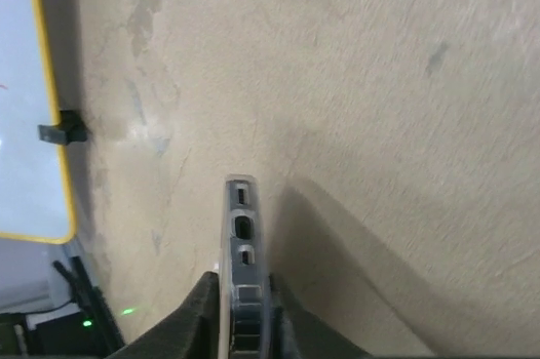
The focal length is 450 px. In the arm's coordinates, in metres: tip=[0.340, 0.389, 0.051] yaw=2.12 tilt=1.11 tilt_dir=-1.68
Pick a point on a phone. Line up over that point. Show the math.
Phone: pixel (243, 273)
Where the gripper would land: (321, 258)
Error right in the picture ≈ 0.024 m (measured in the arm's xy plane; from this camera angle, the point appears left of the landing spot)
Error up in the picture ≈ 0.014 m (measured in the arm's xy plane; from this camera angle, the point appears below the landing spot)
Picture right, in the arm's axes = (cos(yaw), sin(yaw)) = (cos(2.12), sin(2.12)) = (-0.522, 0.853)
Picture up, in the arm's axes = (-sin(yaw), cos(yaw)) = (-0.853, -0.522)
Move = error right × picture right + error up × picture up = 0.024 × (-0.522, 0.853) + 0.014 × (-0.853, -0.522) = (-0.024, 0.013) m
Target = tip + move = (0.340, 0.389) + (-0.024, 0.013) = (0.316, 0.402) m
Distance to move = √((-0.024)² + 0.013²) = 0.027 m
Lined up to begin with (within 0.02 m)? 0.027 ≥ 0.02, so no
